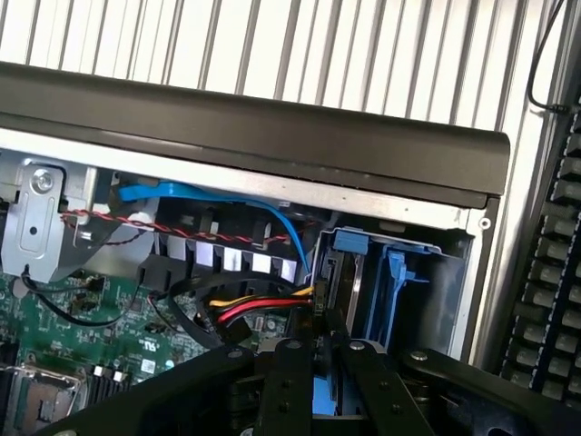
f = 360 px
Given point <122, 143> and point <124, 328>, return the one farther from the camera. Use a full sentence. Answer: In this photo, of point <122, 143> and point <124, 328>, the more distant one is point <124, 328>.
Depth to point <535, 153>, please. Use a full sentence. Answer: The distance from the camera to point <535, 153> comes out to 0.311 metres.
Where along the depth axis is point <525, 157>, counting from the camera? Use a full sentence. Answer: Relative to the camera, point <525, 157> sits at a depth of 0.313 metres.
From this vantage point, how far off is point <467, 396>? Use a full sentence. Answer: The range from the camera to point <467, 396> is 0.087 metres.
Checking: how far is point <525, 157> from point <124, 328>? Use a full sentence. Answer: A string stretched from point <525, 157> to point <124, 328> would measure 0.399 metres.
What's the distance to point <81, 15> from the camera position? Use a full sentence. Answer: The camera is separated from point <81, 15> by 0.372 metres.
